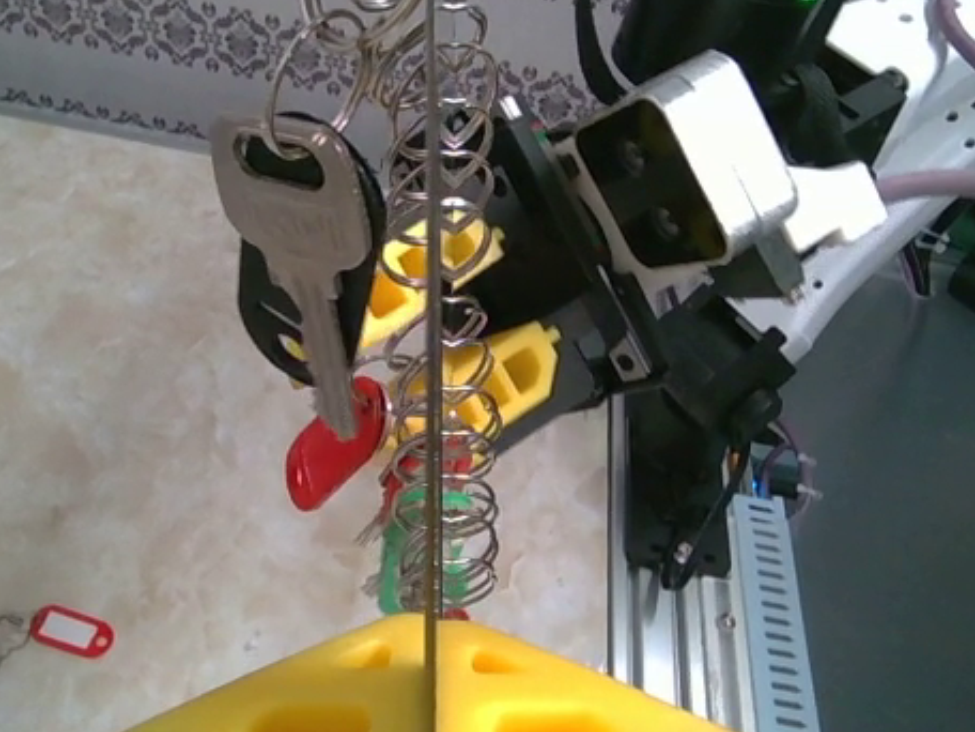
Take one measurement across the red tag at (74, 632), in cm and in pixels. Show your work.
Real span ≈ 4.8 cm
Edges: (32, 618), (109, 644)
Span in pixels = √((109 − 32)² + (644 − 618)²) = 81 px
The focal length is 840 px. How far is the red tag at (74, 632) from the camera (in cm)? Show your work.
Distance = focal length × real span / span in pixels = 840 × 4.8 / 81 = 49.8 cm
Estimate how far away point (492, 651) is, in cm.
8.2
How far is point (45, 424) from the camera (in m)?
0.577
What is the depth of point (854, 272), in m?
0.482
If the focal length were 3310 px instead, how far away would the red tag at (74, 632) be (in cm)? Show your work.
Distance = focal length × real span / span in pixels = 3310 × 4.8 / 81 = 196.1 cm
